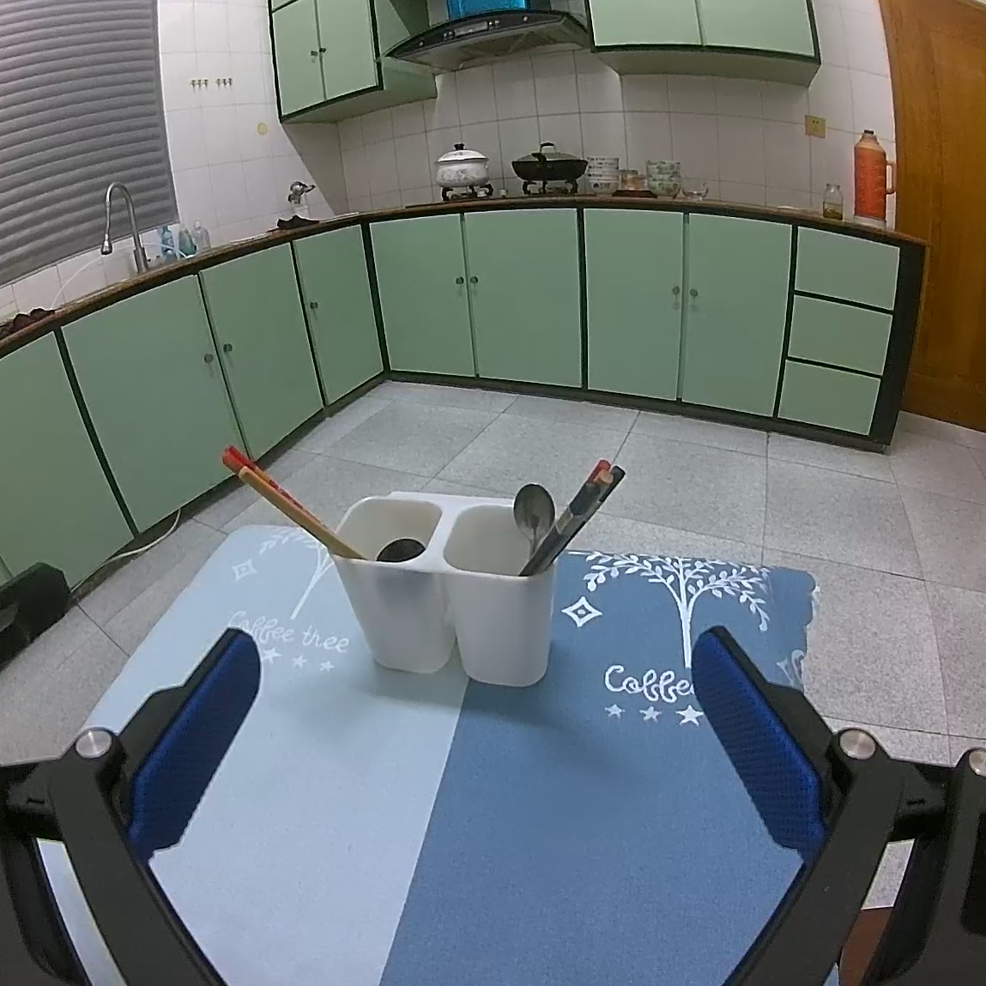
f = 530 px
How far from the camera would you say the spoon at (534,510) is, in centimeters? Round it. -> 35 centimeters
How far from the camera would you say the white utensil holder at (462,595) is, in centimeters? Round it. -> 33 centimeters
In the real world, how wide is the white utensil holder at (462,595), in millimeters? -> 143 millimeters
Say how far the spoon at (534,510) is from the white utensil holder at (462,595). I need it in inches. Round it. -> 3 inches
